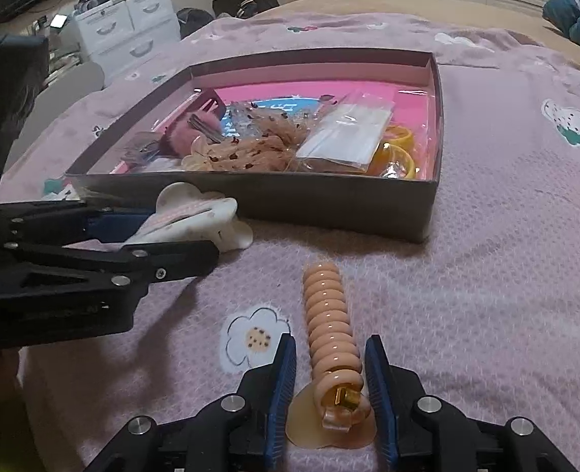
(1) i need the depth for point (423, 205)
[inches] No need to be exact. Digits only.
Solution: 5
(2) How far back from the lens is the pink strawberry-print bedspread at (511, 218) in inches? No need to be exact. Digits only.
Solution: 6
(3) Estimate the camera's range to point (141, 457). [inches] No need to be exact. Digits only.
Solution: 2
